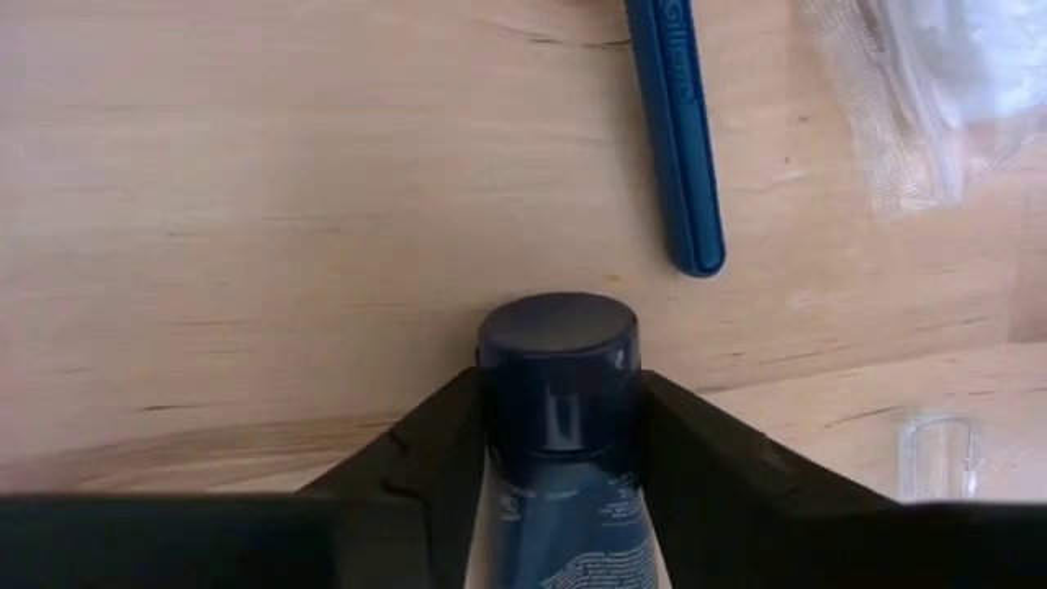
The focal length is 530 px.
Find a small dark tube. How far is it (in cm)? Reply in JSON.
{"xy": [563, 508], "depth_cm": 9.0}
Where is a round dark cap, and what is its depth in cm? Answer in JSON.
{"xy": [557, 347], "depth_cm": 8.2}
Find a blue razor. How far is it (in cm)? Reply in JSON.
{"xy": [679, 133], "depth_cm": 9.7}
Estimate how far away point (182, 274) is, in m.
0.089
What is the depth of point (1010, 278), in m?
0.155
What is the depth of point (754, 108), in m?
0.118
